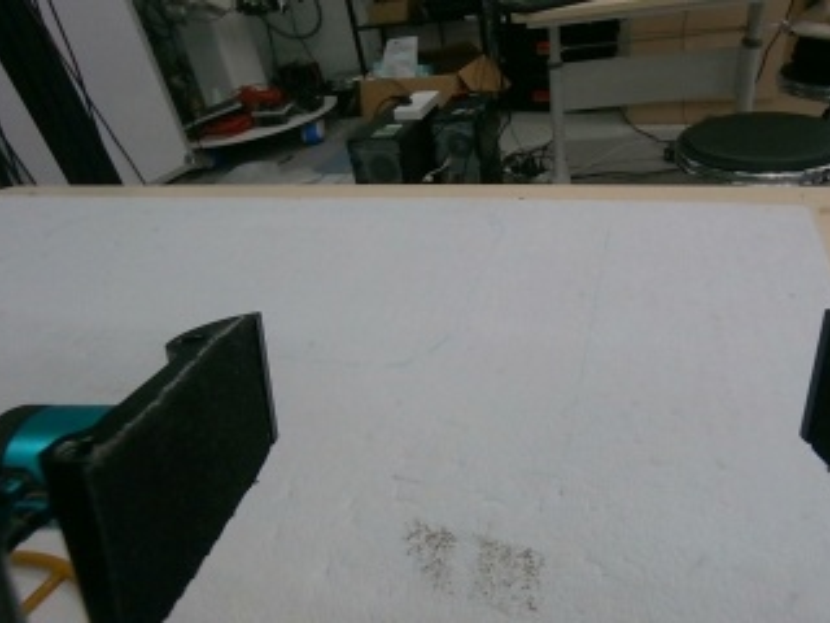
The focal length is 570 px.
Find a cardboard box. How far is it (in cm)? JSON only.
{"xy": [468, 71], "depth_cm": 260.9}
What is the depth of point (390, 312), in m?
0.329
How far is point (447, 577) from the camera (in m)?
0.190
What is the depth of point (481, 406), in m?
0.257
